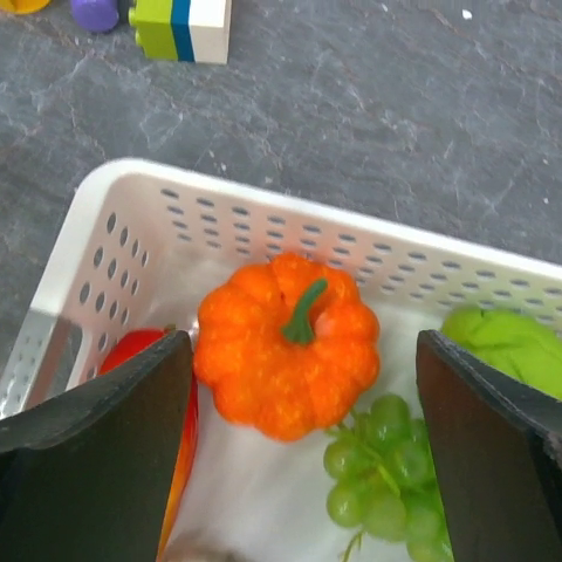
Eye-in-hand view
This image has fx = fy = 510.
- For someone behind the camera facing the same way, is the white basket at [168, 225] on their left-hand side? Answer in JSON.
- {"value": "yes"}
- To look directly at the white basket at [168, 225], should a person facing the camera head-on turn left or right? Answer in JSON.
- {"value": "right"}
